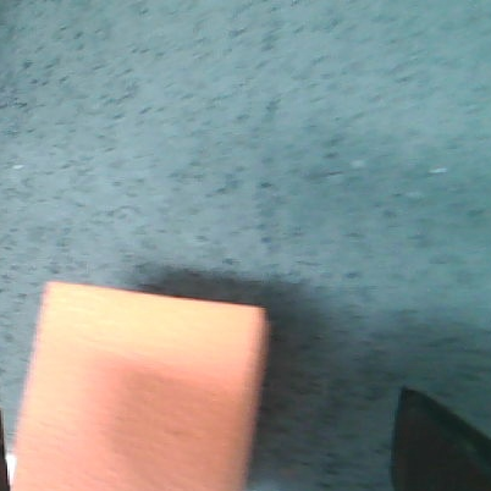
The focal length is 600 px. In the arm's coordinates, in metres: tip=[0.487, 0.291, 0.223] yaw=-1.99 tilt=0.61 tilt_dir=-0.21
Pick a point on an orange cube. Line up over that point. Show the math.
Orange cube: pixel (142, 391)
Spot straight below the gripper: (225, 439)
Gap right in the picture ~ -0.021 m
Gap up in the picture ~ 0.013 m
Picture right, in the arm's axes = (cos(yaw), sin(yaw)) = (cos(-1.99), sin(-1.99)) = (-0.407, -0.913)
Picture up, in the arm's axes = (-sin(yaw), cos(yaw)) = (0.913, -0.407)
Move = gap right * picture right + gap up * picture up = -0.021 * (-0.407, -0.913) + 0.013 * (0.913, -0.407) = (0.020, 0.014) m
Target = tip + move = (0.487, 0.291) + (0.020, 0.014) = (0.507, 0.305) m
Distance to move = sqrt(0.020**2 + 0.014**2) = 0.024 m
Lined up before the move (within 0.02 m)? 0.024 >= 0.02, so no
